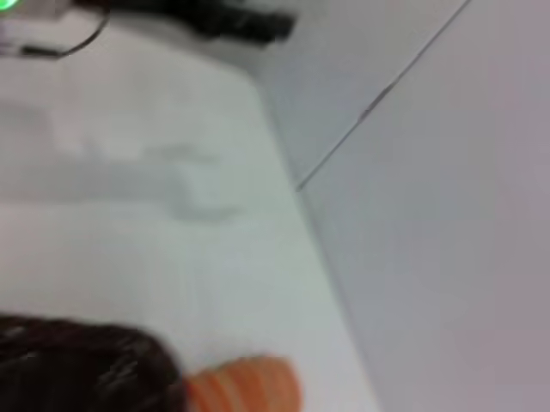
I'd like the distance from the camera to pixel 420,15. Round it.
54 centimeters.

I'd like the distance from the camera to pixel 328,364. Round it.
49 centimeters.

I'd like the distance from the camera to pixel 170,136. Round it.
56 centimeters.

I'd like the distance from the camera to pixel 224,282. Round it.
48 centimeters.

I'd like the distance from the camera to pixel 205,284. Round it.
47 centimeters.

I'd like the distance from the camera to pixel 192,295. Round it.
45 centimeters.

